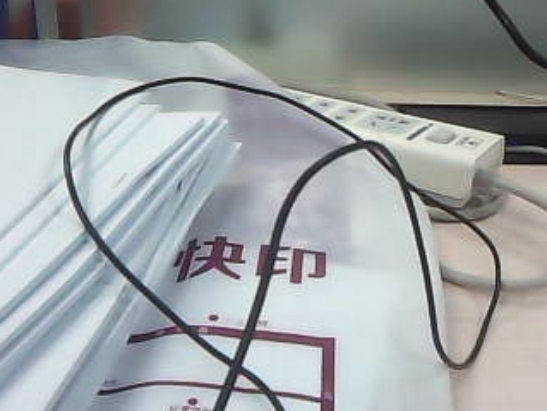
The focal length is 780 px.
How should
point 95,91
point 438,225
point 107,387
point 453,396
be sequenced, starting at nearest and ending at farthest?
1. point 107,387
2. point 453,396
3. point 95,91
4. point 438,225

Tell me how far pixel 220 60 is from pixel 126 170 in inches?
6.57

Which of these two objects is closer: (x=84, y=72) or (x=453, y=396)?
(x=453, y=396)

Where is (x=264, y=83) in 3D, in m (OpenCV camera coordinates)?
(-0.005, -0.077, 0.486)

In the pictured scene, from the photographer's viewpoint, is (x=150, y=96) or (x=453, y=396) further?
(x=150, y=96)

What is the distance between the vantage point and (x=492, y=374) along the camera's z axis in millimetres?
361

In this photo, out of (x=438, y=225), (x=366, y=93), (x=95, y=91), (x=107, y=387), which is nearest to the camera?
(x=107, y=387)

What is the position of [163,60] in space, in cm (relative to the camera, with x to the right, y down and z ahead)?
(-6.9, -9.1, 48.9)

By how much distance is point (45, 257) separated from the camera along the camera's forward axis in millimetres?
294

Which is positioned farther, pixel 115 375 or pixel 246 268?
pixel 246 268

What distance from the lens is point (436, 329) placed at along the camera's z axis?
0.348m

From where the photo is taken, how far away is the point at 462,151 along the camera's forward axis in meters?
0.472

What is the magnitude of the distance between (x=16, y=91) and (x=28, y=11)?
16.5 cm

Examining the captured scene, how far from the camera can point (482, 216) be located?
0.487 meters

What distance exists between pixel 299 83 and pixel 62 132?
34.0 cm

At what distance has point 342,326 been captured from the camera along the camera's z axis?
1.125 ft

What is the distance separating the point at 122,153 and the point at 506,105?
40.5cm

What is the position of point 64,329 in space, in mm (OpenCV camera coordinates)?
(-74, 44, 282)

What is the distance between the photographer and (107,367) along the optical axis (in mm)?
293

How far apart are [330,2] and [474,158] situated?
248mm

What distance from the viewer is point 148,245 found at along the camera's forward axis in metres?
0.335

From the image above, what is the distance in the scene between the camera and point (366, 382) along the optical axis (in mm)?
315

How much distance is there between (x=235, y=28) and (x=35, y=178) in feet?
1.168
